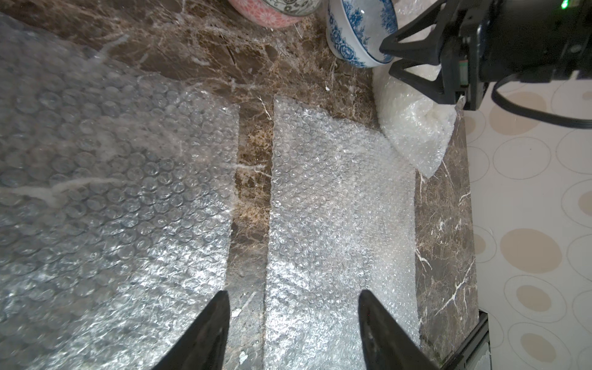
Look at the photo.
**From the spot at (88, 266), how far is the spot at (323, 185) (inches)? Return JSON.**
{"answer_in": 8.7}

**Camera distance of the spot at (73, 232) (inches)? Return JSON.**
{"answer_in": 5.2}

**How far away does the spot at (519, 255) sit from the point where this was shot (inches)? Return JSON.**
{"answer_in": 21.5}

